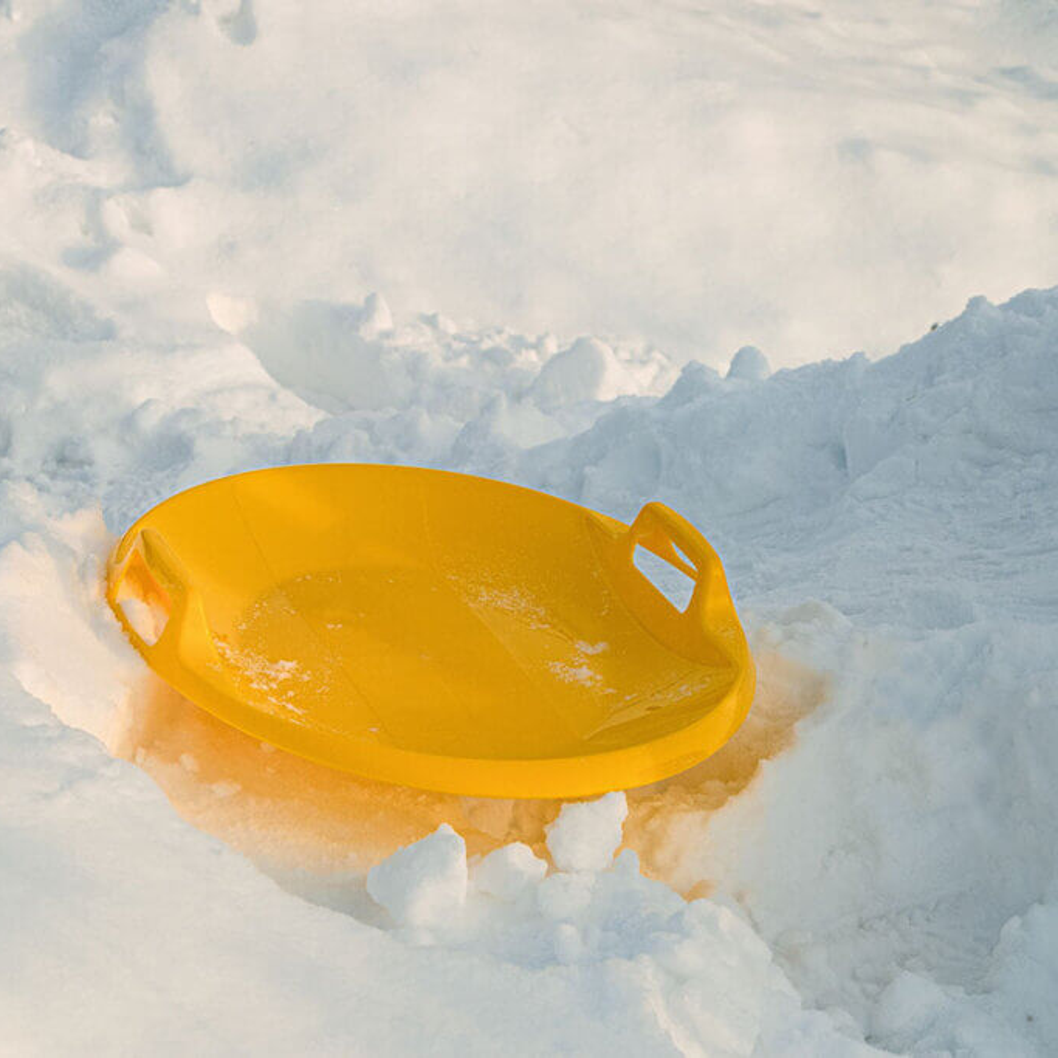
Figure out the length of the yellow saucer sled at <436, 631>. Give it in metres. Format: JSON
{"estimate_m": 0.63}
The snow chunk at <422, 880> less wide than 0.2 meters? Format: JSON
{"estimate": true}
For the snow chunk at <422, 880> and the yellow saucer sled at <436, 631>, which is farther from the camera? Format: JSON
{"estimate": "yellow saucer sled"}
